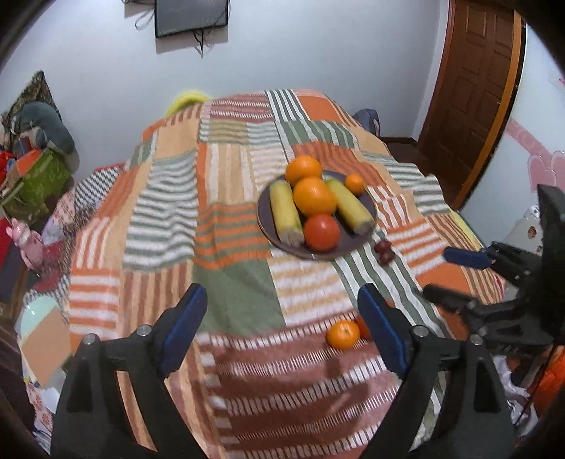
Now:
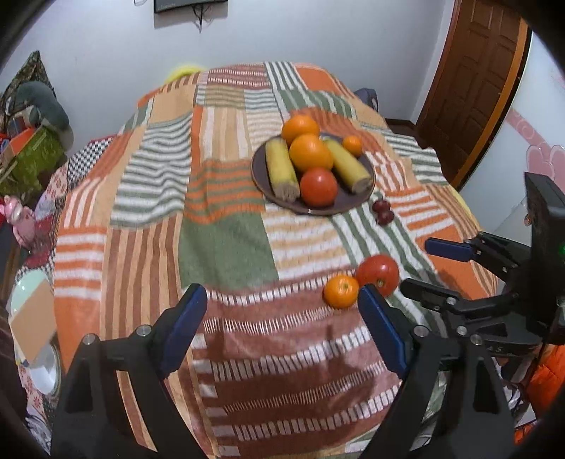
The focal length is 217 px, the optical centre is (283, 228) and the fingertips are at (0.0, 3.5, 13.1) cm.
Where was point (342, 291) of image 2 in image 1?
[344, 336]
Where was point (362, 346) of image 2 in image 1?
[361, 382]
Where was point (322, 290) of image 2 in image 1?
[326, 334]
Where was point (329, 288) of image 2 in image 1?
[332, 333]
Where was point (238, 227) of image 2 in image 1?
[246, 274]
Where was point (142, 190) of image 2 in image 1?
[151, 233]
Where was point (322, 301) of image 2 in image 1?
[326, 344]
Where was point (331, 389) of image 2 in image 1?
[332, 421]
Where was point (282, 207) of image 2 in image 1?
[287, 253]
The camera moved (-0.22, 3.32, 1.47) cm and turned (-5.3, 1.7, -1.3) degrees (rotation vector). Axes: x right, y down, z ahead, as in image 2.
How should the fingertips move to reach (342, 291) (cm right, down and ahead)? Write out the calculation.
Match in image 1: (344, 336)
Lens distortion: too large to triangulate
Estimated depth ≈ 19.1 cm
Right of the camera ≈ 5.6 cm
Down from the camera ≈ 5.9 cm
Offset = (right, down, depth) - fingertips = (5.6, 5.9, 19.1) - (0.0, 3.5, 13.1) = (5.6, 2.4, 6.0) cm
Between the fingers? no
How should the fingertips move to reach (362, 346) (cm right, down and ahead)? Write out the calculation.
Match in image 1: (361, 382)
Lens distortion: too large to triangulate
Estimated depth ≈ 16.9 cm
Right of the camera ≈ 7.3 cm
Down from the camera ≈ 10.9 cm
Offset = (right, down, depth) - fingertips = (7.3, 10.9, 16.9) - (0.0, 3.5, 13.1) = (7.3, 7.4, 3.8) cm
Between the fingers? no
